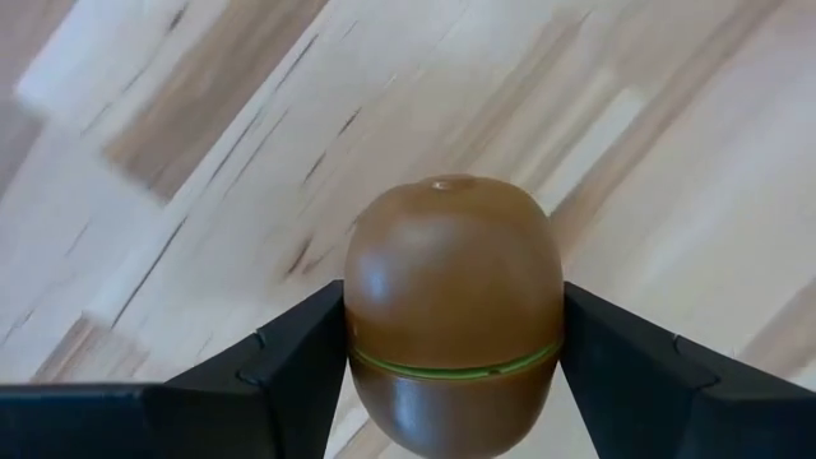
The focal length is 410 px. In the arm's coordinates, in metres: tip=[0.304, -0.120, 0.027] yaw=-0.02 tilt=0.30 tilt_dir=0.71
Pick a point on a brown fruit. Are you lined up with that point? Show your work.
Brown fruit: at (453, 313)
Where the gripper would land: (448, 305)
Error right in the image ≈ -0.008 m
Error up in the image ≈ 0.009 m
Image right, in the arm's axes = (cos(yaw), sin(yaw)) = (cos(-0.02), sin(-0.02)) = (1.000, -0.020)
Image up, in the arm's axes = (-sin(yaw), cos(yaw)) = (0.020, 1.000)
Move = error right · image right + error up · image up = -0.008 · (1.000, -0.020) + 0.009 · (0.020, 1.000) = (-0.008, 0.009) m
Goal = tip + move = (0.304, -0.120) + (-0.008, 0.009) = (0.296, -0.111) m
Length of the move = √((-0.008)² + 0.009²) = 0.012 m
Lined up (within 0.02 m)? 0.012 < 0.02, so yes
